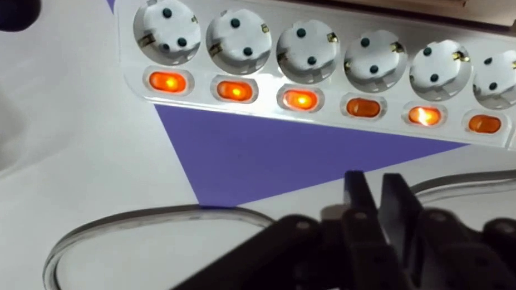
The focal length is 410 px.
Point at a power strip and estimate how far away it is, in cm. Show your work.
Pixel: (226, 52)
Edges: (354, 128), (370, 14)
Size in pixels = √((370 - 354)² + (128 - 14)²) = 115 px
True size ≈ 7.3 cm
Depth = focal length × true size / size in pixels = 410 × 7.3 / 115 = 26.0 cm
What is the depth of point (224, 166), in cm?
32.3
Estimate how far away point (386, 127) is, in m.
0.276
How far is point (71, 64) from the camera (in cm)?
28.7
